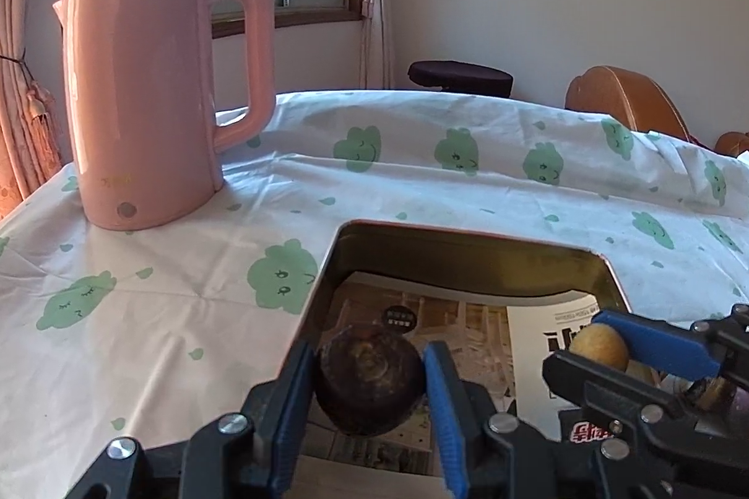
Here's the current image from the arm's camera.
(1) Between the pink electric kettle and the dark brown round fruit near (367, 381), which has the larger pixel column number, counting from the image's left edge: the dark brown round fruit near (367, 381) or the pink electric kettle?
[a] the pink electric kettle
[b] the dark brown round fruit
Solution: b
(2) As the camera sees it, on which side, left or right, is the pink electric kettle free to be touched without a sideways swipe also catching the dark brown round fruit near (367, 381)?
[a] left
[b] right
Solution: a
(3) To make the dark brown round fruit near (367, 381) as far from the camera as the pink electric kettle, which way would the dark brown round fruit near (367, 381) need to move, toward the camera or away from the camera?
[a] away from the camera
[b] toward the camera
Solution: a
(4) Suppose the picture is drawn on a screen starting at its top row. Which shows up first, the pink electric kettle or the dark brown round fruit near (367, 381)?
[a] the pink electric kettle
[b] the dark brown round fruit
Solution: a
(5) If the camera faces along -z, as in OpenGL, which would have the smaller z coordinate, the pink electric kettle or the dark brown round fruit near (367, 381)?
[a] the pink electric kettle
[b] the dark brown round fruit
Solution: a
